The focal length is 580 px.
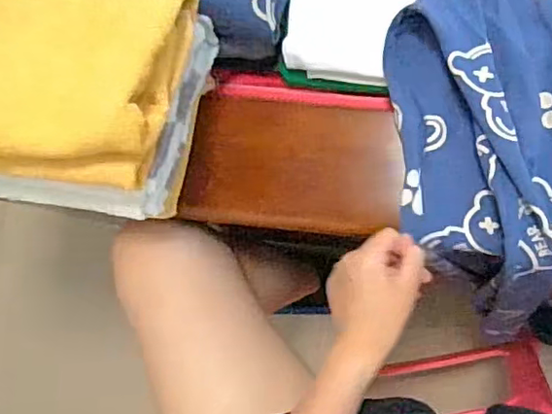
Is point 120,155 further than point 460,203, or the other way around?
point 460,203

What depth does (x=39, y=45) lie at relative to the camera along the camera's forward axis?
1.570 feet

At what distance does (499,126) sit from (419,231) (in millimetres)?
113

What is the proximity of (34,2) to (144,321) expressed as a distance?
0.26 meters

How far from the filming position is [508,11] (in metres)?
0.49

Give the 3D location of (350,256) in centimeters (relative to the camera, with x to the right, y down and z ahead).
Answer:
(6.3, 4.0, 48.0)

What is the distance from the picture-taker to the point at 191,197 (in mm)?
561

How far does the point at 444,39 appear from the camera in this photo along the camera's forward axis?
48.9cm

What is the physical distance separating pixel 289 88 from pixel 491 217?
23.3cm

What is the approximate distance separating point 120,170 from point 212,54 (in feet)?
0.54

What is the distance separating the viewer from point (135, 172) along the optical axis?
45.4 cm

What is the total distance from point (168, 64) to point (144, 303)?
0.664ft

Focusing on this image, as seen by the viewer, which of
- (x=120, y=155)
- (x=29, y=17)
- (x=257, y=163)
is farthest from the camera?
(x=257, y=163)

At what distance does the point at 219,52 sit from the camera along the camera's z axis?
0.57 m

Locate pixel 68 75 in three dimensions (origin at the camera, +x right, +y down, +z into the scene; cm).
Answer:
(-14.2, -9.5, 46.4)

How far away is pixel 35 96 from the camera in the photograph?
0.46 metres

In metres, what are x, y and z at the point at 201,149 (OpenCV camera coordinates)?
(-0.063, -0.054, 0.568)

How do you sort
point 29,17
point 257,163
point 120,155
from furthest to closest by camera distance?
point 257,163 > point 29,17 > point 120,155

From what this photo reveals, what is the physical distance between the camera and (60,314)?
57.29 inches

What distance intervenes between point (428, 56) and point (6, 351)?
46.01 inches

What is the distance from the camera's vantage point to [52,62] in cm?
46.9

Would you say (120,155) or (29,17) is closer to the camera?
(120,155)
